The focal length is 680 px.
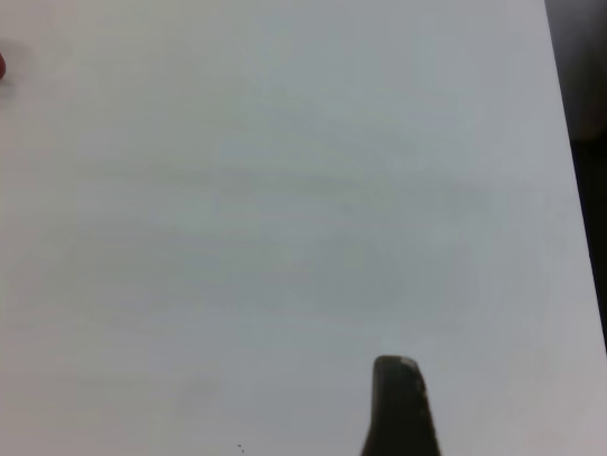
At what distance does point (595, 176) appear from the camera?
0.923 meters

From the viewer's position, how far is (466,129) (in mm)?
586

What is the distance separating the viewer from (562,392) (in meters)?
0.484

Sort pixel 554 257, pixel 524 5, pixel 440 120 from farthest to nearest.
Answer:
1. pixel 524 5
2. pixel 440 120
3. pixel 554 257

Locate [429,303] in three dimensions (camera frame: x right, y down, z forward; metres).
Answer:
(0.093, 0.056, 0.510)

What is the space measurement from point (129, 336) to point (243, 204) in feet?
0.442

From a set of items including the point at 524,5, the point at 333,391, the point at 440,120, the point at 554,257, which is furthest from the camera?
the point at 524,5

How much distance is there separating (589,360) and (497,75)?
26.1 cm

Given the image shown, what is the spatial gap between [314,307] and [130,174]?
0.606 ft

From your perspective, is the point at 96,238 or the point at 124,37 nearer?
the point at 96,238

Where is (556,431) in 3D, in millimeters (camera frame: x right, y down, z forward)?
(170, 138, 471)

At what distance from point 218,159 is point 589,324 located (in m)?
0.310

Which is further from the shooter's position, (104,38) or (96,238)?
(104,38)

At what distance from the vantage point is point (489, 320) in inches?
19.90

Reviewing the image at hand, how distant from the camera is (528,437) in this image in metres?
0.468

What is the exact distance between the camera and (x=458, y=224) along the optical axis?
542mm

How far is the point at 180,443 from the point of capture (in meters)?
0.453

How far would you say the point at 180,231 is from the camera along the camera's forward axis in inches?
20.70

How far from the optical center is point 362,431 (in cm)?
46.3

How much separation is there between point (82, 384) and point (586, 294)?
371mm

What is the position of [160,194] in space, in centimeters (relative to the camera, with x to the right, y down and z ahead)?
(-11.4, -2.7, 54.0)

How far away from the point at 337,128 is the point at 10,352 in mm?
308
